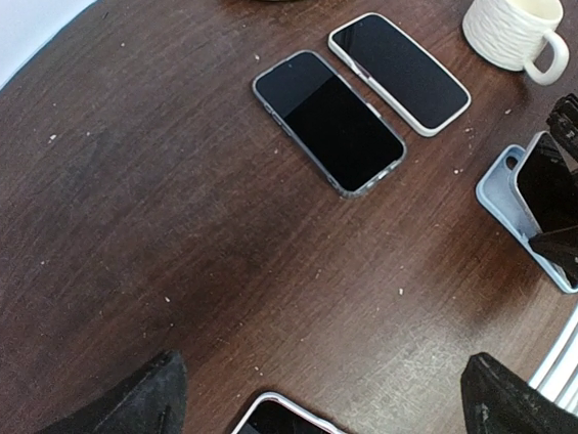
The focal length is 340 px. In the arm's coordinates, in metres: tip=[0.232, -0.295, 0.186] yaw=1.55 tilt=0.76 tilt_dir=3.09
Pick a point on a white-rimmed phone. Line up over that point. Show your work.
White-rimmed phone: pixel (272, 414)
Where the gripper would land: (318, 339)
Error right in the picture ≈ -0.036 m
Error up in the picture ≈ -0.062 m
Picture right, in the arm's axes = (cos(yaw), sin(yaw)) = (cos(1.55), sin(1.55)) = (0.021, 1.000)
Picture up, in the arm's axes = (-sin(yaw), cos(yaw)) = (-1.000, 0.021)
Move = error right × picture right + error up × picture up = -0.036 × (0.021, 1.000) + (-0.062) × (-1.000, 0.021) = (0.061, -0.037) m
New position = tip + move = (0.232, -0.295) + (0.061, -0.037) = (0.293, -0.332) m
Length of the move = √(0.061² + (-0.037)²) = 0.071 m
Already lined up (within 0.02 m)? 0.071 ≥ 0.02, so no
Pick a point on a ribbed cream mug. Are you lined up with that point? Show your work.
Ribbed cream mug: pixel (513, 18)
Where the gripper would land: (318, 339)
Error right in the picture ≈ 0.192 m
Error up in the picture ≈ 0.283 m
Picture right, in the arm's axes = (cos(yaw), sin(yaw)) = (cos(1.55), sin(1.55)) = (0.021, 1.000)
Picture up, in the arm's axes = (-sin(yaw), cos(yaw)) = (-1.000, 0.021)
Move = error right × picture right + error up × picture up = 0.192 × (0.021, 1.000) + 0.283 × (-1.000, 0.021) = (-0.279, 0.198) m
New position = tip + move = (0.232, -0.295) + (-0.279, 0.198) = (-0.047, -0.097) m
Length of the move = √((-0.279)² + 0.198²) = 0.342 m
Lined up (within 0.02 m)? 0.342 ≥ 0.02, so no
